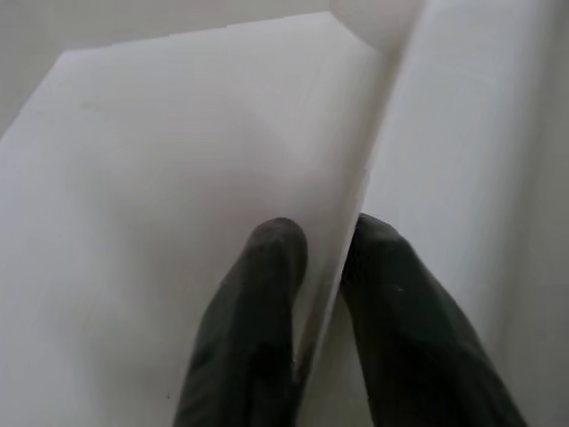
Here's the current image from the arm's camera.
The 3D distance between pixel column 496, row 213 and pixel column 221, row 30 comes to 15.8 centimeters.
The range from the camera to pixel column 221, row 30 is 18.6 centimeters.
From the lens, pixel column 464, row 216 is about 10.7 centimeters away.
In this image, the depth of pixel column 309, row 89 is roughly 14.7 centimeters.
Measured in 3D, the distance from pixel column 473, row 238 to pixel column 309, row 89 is 8.5 centimeters.
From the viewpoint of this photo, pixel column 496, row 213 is 9.9 centimeters away.
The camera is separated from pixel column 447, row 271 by 10.1 centimeters.
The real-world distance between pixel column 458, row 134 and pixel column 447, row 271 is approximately 4.9 centimeters.
